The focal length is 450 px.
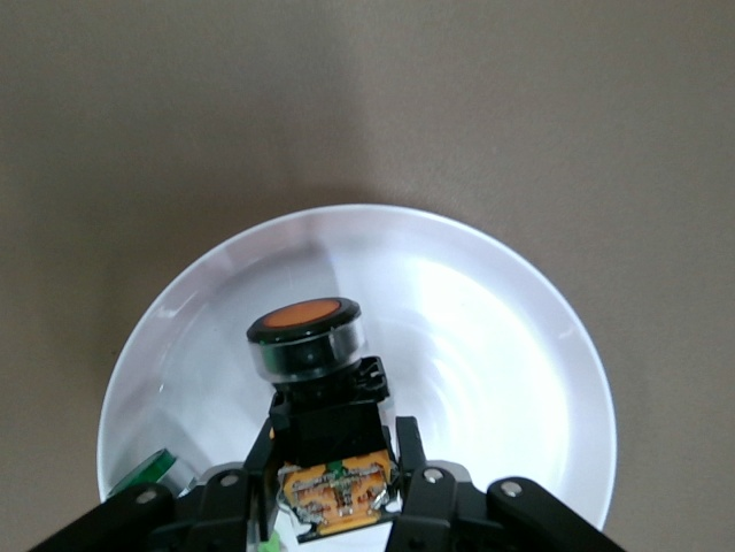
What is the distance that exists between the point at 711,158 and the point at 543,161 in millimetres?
67

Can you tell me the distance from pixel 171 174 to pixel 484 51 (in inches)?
4.85

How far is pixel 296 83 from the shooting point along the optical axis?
6.32 inches

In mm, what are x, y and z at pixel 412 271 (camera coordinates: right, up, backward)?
(16, 2, -165)

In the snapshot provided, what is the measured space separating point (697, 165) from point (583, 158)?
1.81 inches

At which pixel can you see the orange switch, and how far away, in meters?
[311,391], 0.125 meters

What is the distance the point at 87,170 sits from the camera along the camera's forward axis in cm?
16.0

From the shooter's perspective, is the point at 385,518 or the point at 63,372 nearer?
the point at 385,518

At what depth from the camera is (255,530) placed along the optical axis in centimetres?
11.6

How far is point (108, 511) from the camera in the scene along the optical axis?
10.2cm

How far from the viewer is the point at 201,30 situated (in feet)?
0.514

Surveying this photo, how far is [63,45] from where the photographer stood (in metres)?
0.155

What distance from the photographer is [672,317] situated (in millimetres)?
178

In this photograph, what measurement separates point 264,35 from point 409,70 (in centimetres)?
5.3

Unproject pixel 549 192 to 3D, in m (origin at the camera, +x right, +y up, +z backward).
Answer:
(0.069, 0.033, -0.170)

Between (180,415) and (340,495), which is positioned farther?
(180,415)

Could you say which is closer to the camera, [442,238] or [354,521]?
[354,521]

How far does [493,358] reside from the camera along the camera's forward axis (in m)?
0.171
